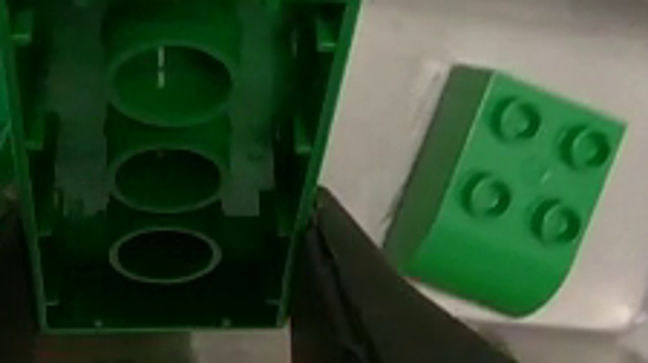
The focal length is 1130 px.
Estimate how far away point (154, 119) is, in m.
0.110
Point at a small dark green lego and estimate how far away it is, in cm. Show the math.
Position in the image: (511, 168)
Opposite edges: (461, 294), (542, 91)
Apparent size = √((542 − 461)² + (294 − 91)²) = 219 px
Actual size ≈ 4.4 cm
Depth = focal length × actual size ÷ apparent size = 1130 × 4.4 ÷ 219 = 22.7 cm
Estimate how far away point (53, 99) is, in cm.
11.5
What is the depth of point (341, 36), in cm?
10.2
